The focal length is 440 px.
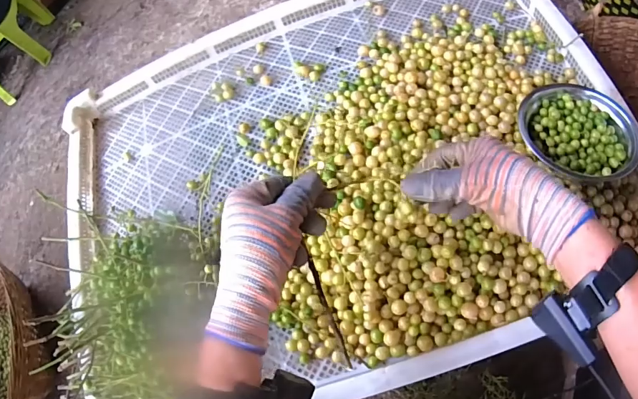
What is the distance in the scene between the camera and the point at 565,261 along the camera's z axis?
0.296 meters

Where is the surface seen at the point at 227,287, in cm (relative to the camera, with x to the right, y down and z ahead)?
(-6.4, 6.1, 30.1)

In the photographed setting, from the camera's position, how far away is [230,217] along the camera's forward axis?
33.2 centimetres

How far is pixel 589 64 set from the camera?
1.654ft

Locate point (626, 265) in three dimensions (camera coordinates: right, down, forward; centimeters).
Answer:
(21.7, 3.9, 25.4)

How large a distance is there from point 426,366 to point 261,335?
0.651 ft

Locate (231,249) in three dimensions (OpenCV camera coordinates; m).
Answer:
(-0.064, 0.035, 0.317)

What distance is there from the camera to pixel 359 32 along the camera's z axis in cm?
65.9

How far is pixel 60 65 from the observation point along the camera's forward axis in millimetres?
1438

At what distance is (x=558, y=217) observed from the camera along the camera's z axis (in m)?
0.293

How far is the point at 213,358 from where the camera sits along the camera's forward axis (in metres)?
0.278

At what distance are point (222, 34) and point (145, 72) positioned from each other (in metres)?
0.150

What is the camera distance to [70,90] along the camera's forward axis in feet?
4.458

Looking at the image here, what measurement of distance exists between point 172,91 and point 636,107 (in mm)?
960

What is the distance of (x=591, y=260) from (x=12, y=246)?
136.1cm

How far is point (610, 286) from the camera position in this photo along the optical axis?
0.262 m
